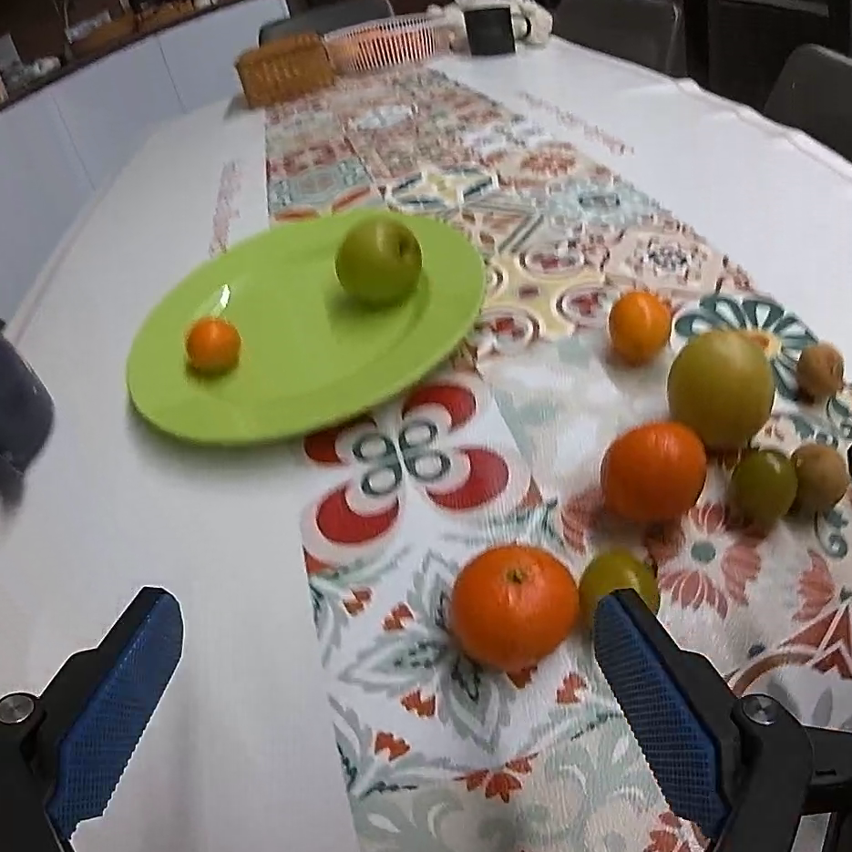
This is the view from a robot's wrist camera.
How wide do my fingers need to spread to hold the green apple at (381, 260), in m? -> It measures about 0.047 meters.
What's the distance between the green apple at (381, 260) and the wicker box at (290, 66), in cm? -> I get 75.0 centimeters.
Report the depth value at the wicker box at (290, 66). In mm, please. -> Around 785 millimeters.
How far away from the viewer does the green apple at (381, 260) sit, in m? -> I'd say 0.288 meters.
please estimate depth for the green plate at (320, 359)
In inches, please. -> 11.8 inches from the camera.
